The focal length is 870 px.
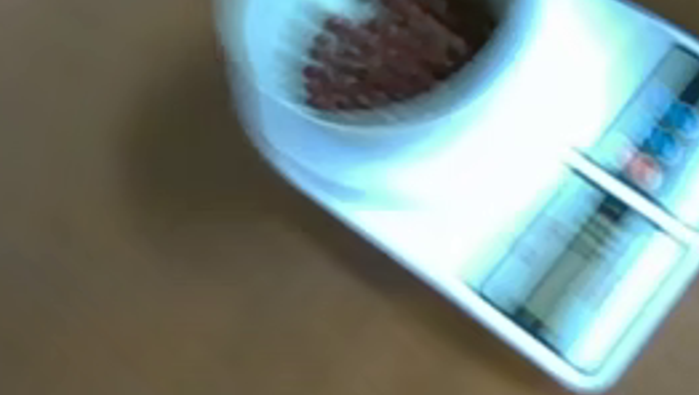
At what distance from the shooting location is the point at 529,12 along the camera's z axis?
33.1 centimetres

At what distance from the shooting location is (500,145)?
36.1cm

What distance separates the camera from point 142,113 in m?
0.46

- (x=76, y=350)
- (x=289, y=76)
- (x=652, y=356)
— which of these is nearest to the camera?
(x=652, y=356)

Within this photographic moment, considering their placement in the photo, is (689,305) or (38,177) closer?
(689,305)

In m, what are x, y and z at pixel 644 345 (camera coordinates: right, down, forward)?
(0.118, 0.059, 0.346)

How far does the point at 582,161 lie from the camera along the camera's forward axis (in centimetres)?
36.2

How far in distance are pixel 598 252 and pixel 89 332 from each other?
23.4 centimetres

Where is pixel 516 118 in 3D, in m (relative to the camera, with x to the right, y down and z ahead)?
(0.070, -0.033, 0.363)

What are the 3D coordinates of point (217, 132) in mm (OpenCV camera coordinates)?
(-67, -33, 439)

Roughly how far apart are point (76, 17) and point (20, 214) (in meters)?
0.12

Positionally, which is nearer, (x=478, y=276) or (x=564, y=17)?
(x=478, y=276)

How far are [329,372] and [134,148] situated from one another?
16.1cm

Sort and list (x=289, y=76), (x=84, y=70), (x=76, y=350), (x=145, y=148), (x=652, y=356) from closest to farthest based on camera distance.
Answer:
(x=652, y=356), (x=289, y=76), (x=76, y=350), (x=145, y=148), (x=84, y=70)

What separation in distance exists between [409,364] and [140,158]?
178 mm

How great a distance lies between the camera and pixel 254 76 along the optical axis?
34.0cm

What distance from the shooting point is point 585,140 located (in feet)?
1.20

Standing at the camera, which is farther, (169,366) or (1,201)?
(1,201)

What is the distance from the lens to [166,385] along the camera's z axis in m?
0.39

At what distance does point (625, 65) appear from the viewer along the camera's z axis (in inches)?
14.80

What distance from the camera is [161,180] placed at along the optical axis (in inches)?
17.10

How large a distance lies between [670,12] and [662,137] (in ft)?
0.26

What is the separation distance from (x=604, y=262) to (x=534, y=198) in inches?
1.50
